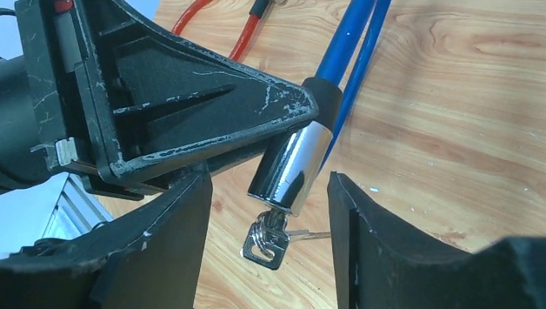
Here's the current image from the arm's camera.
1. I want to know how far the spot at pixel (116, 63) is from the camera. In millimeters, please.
157 mm from the camera.
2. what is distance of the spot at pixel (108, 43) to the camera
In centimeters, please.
It's about 15.4 cm away.
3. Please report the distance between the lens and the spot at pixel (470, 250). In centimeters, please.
Around 27.6 cm.
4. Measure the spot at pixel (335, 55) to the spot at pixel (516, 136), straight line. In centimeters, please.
Close to 18.5 cm.
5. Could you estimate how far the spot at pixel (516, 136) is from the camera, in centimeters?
27.2 cm from the camera.
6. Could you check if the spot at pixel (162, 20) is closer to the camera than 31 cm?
nope
